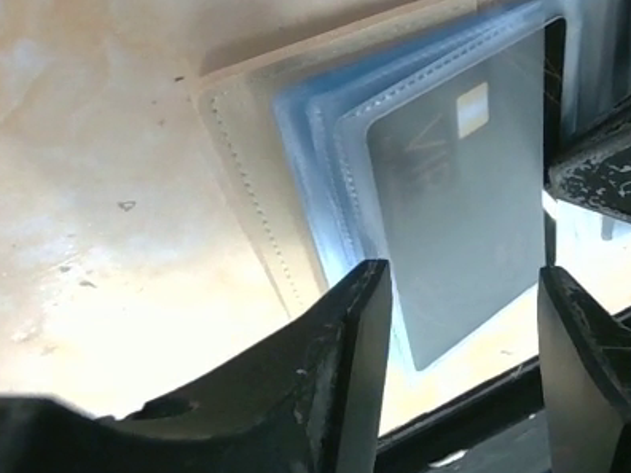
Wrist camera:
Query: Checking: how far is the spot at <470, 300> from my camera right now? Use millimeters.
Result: 189
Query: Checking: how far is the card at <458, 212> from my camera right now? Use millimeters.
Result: 164
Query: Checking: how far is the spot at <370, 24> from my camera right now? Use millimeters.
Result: 136
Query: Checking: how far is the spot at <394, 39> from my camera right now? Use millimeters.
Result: 138
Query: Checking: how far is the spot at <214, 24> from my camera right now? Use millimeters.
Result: 128
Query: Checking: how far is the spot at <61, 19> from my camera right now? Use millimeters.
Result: 122
